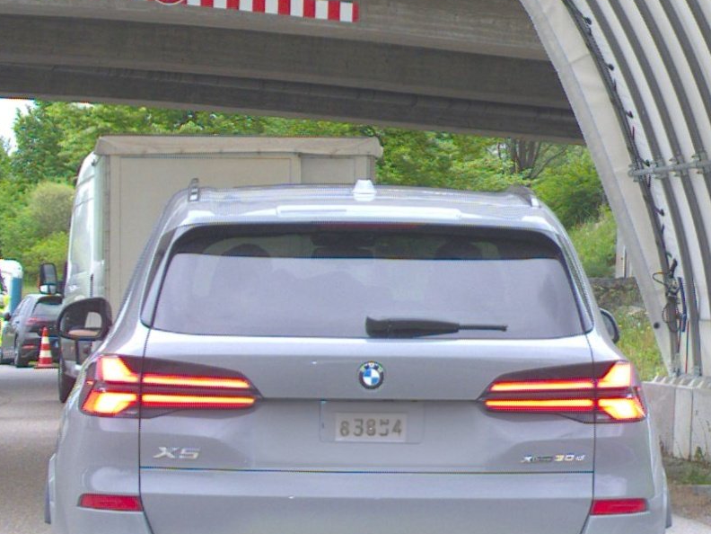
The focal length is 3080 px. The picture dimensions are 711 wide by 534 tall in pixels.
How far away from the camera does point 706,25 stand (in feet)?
77.6

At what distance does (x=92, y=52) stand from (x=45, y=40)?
2.52 ft

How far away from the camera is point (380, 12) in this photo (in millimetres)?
41300

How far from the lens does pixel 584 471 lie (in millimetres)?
9169

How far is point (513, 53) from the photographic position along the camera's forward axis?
49089 mm

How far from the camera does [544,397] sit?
361 inches

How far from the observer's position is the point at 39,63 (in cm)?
4988

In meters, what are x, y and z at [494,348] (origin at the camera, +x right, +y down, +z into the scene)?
(0.41, 0.24, 9.16)

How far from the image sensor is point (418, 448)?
9153 mm

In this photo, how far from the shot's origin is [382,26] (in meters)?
41.3

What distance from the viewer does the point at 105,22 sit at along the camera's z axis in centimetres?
4478

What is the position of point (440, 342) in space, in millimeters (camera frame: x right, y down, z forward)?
(257, 228, 9301)

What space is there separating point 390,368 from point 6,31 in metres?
35.5

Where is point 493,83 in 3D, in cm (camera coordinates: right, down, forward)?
(219, -290, 4885)
